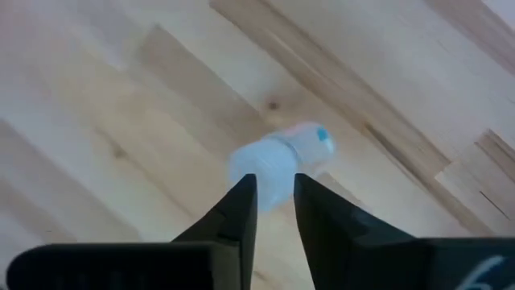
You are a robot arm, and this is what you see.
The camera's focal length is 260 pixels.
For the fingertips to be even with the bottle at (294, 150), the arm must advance 56 millimeters.
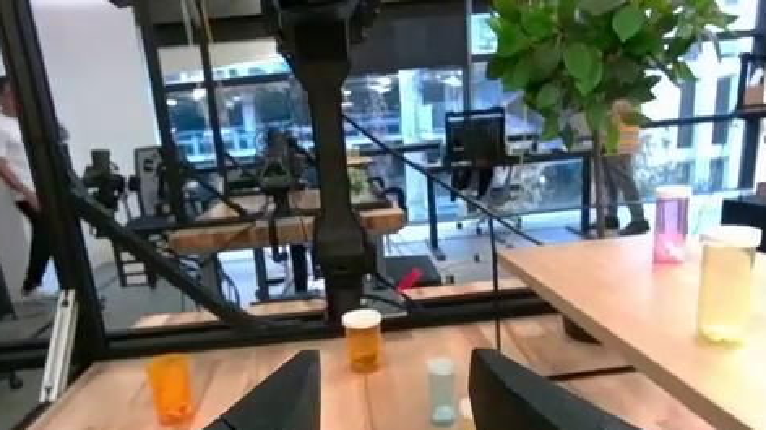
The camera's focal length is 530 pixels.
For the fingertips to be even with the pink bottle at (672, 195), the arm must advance 326 millimeters.
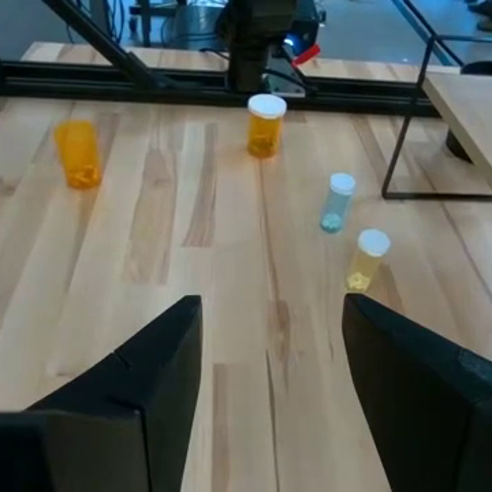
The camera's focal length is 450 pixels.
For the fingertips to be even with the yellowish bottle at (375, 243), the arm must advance 263 millimeters.
